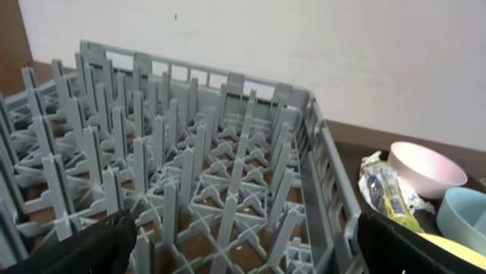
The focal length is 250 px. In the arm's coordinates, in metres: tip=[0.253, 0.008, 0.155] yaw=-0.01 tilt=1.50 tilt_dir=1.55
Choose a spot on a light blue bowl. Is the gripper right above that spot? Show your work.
Light blue bowl: pixel (456, 227)
Going straight down, the gripper lands: below the picture
Gap right in the picture ≈ 0.307 m
Gap up in the picture ≈ 0.152 m
Picture right, in the arm's axes = (cos(yaw), sin(yaw)) = (cos(-0.01), sin(-0.01)) = (1.000, -0.010)
Picture up, in the arm's axes = (-sin(yaw), cos(yaw)) = (0.010, 1.000)
Move = gap right · picture right + gap up · picture up = 0.307 · (1.000, -0.010) + 0.152 · (0.010, 1.000) = (0.309, 0.149) m
Goal = tip + move = (0.253, 0.008) + (0.309, 0.149) = (0.562, 0.157) m
Length of the move = √(0.309² + 0.149²) = 0.343 m
Lined up (within 0.02 m)? 0.343 ≥ 0.02, so no
